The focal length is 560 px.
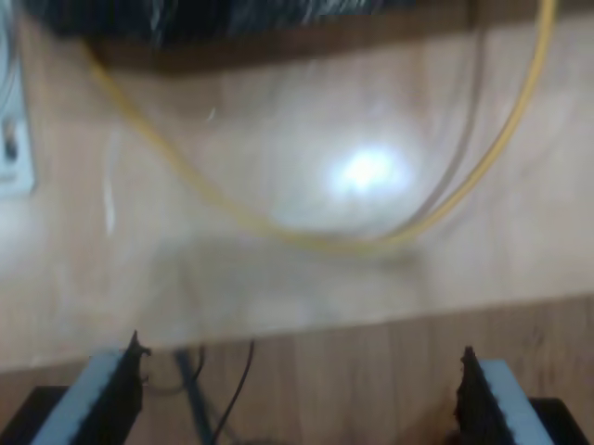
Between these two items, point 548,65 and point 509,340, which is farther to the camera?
point 509,340

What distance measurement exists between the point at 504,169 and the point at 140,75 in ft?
0.797

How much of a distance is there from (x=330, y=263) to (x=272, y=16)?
165mm

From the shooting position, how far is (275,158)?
0.372 meters

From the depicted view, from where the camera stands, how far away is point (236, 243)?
38.2 centimetres

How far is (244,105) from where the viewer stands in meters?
0.368

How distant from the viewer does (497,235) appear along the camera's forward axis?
37.7 centimetres

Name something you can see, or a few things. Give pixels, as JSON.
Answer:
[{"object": "cable", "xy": [306, 236]}]

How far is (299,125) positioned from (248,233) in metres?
0.080

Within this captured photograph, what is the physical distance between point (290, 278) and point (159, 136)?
12.8 centimetres

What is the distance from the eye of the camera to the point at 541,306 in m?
0.420

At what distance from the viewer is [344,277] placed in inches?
15.08

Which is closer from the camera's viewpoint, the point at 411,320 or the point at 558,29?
the point at 558,29

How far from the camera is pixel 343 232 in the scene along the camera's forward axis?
0.377 meters

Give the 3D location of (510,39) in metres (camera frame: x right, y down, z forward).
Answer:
(0.131, -0.115, 0.361)

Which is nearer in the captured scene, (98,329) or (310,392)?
(98,329)

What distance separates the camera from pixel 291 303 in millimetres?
387

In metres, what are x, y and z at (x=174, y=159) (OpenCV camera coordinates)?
(-0.086, -0.040, 0.375)
